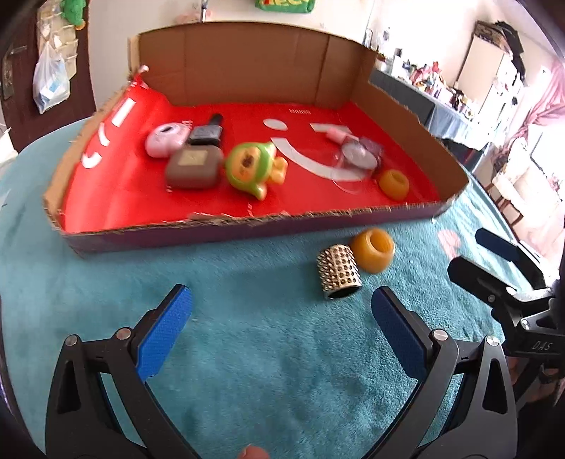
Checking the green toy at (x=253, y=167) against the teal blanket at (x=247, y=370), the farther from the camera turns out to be the green toy.
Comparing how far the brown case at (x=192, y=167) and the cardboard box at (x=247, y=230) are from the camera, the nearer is the cardboard box.
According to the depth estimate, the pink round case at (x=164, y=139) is 18 centimetres from the camera.
